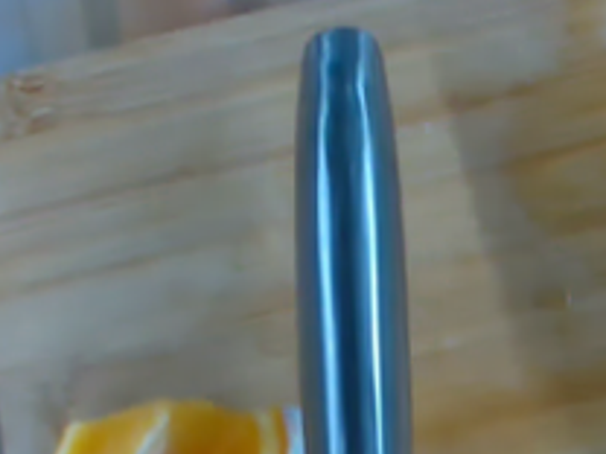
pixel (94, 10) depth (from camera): 364 millimetres
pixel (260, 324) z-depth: 324 millimetres
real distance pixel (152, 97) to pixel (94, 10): 40 millimetres
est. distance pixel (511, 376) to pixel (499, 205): 43 millimetres
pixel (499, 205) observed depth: 325 millimetres
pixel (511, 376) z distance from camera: 315 millimetres
